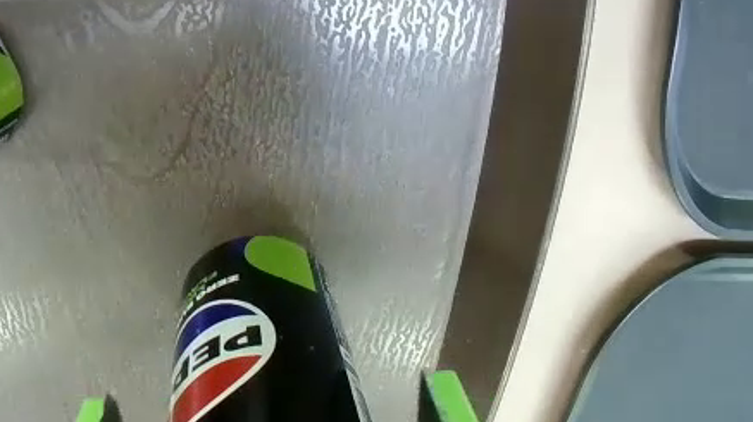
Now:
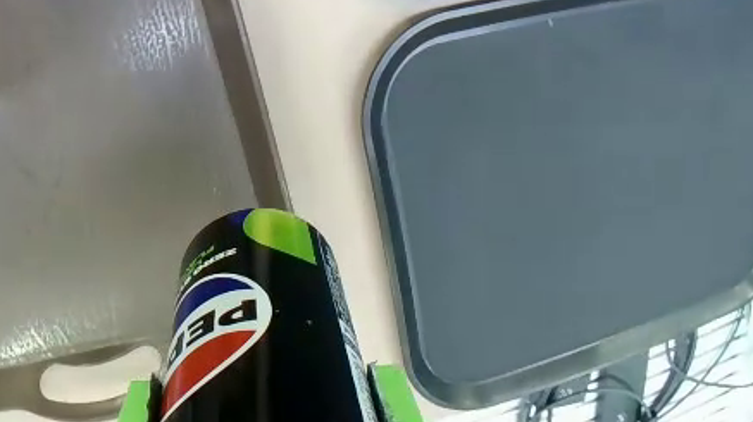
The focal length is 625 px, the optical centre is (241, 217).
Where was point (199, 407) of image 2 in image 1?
on the gripper
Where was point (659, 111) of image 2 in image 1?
out of view
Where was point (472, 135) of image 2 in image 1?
[673, 387]
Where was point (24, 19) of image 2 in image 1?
[209, 68]
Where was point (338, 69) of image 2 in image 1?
[595, 287]
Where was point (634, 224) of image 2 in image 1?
out of view
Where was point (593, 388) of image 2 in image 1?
out of view
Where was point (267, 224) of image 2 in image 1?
moved
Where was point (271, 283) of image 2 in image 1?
moved
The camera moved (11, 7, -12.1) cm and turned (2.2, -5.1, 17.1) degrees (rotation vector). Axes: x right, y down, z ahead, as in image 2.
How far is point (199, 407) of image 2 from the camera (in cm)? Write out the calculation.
Same point in image 1: it moves with the camera, so can't triangulate
Depth ≈ 12.9 cm
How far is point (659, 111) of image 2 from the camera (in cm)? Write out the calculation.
Same point in image 1: out of view, so can't triangulate
Depth ≈ 33.6 cm
